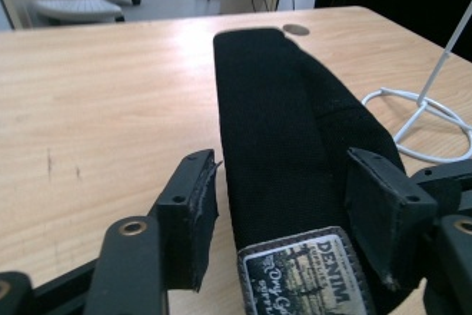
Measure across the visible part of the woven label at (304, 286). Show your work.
Physical size: about 3.2 cm
Edge pixels: (243, 301), (362, 274)
Size in pixels = sqrt((362 - 243)^2 + (301 - 274)^2) = 122 px
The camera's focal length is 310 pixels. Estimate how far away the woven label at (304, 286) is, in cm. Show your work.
Depth = focal length * physical size / size in pixels = 310 * 3.2 / 122 = 8.1 cm
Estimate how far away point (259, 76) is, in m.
0.15
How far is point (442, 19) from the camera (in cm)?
111.7
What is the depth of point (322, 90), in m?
0.15
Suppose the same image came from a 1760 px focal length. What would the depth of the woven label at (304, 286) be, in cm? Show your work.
Depth = focal length * physical size / size in pixels = 1760 * 3.2 / 122 = 46.2 cm
